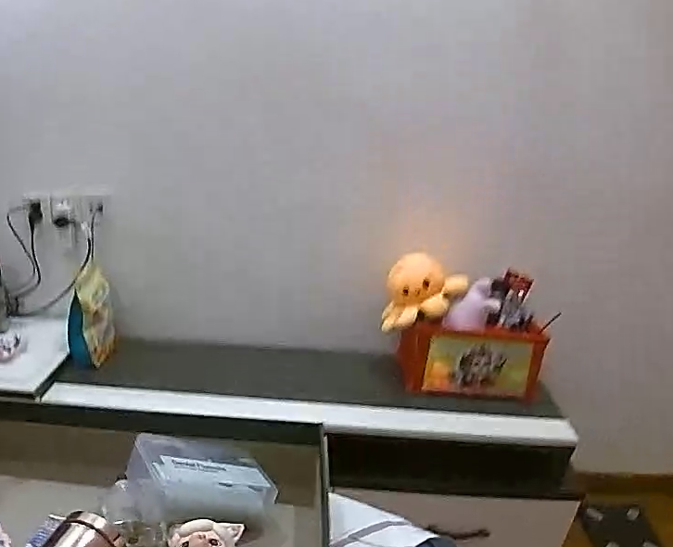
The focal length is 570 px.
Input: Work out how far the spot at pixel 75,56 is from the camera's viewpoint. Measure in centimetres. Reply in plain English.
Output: The spot at pixel 75,56 has a depth from the camera of 120.1 cm.
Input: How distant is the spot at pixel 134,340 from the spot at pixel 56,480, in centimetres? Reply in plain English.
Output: The straight-line distance between the spot at pixel 56,480 and the spot at pixel 134,340 is 105.7 cm.
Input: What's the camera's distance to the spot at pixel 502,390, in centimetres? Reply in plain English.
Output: From where the picture was taken, the spot at pixel 502,390 is about 124.4 cm away.
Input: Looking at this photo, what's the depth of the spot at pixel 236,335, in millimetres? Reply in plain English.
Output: The distance between the lens and the spot at pixel 236,335 is 1403 mm.
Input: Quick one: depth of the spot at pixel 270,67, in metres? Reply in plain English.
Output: From the viewpoint of this photo, the spot at pixel 270,67 is 1.245 m away.
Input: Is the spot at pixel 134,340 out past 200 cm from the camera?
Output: no
